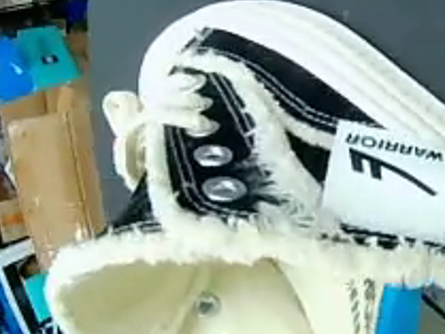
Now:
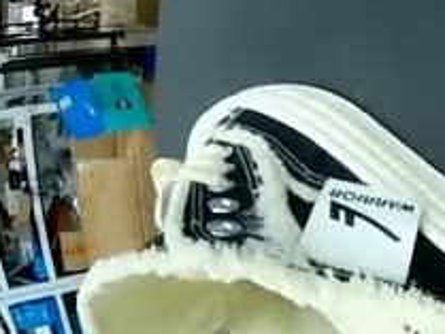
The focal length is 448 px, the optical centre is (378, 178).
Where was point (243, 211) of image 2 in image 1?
[240, 162]
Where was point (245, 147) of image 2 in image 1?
[223, 77]
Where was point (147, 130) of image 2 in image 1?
[77, 83]
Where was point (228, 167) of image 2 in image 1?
[205, 102]
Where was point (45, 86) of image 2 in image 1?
out of view
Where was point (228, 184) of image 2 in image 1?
[212, 126]
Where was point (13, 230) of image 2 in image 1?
out of view
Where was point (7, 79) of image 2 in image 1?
out of view
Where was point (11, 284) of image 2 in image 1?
out of view
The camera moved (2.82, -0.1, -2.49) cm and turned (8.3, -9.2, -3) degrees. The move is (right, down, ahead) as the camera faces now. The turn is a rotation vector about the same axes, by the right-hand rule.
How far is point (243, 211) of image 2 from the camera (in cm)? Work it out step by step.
Same point in image 1: (240, 162)
Lens distortion: too large to triangulate
Depth ~ 14.8 cm
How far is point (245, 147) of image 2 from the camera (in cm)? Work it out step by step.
Same point in image 1: (223, 77)
Lens distortion: too large to triangulate
Depth ~ 19.3 cm
